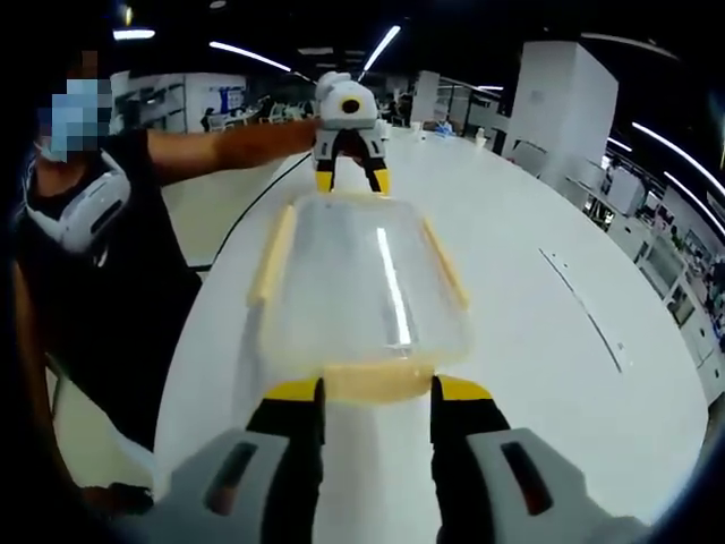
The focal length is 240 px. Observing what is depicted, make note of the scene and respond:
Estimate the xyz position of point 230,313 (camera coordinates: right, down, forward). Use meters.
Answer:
(-0.159, 0.042, 0.228)

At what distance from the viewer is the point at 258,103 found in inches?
173.30

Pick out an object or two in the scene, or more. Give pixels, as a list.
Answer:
- storage box [363, 289]

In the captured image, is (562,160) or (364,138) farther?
(562,160)

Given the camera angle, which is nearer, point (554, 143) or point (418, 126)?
point (418, 126)

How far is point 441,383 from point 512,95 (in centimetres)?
394.0

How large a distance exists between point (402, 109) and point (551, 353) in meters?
6.18

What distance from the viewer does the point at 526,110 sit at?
2.10m

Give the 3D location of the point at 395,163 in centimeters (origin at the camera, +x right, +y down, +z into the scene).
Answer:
(6.7, -35.4, 70.1)

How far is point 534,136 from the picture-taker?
2101 mm

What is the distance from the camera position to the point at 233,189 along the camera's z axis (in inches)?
96.67

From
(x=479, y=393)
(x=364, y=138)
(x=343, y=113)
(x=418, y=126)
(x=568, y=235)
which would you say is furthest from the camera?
(x=418, y=126)

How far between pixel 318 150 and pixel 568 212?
35.23 inches

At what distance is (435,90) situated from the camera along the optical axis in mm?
5104

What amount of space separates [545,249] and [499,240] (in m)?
0.12

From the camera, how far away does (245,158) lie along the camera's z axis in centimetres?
36.7

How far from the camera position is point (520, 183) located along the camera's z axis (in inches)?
31.84

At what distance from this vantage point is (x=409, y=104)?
5.00 meters
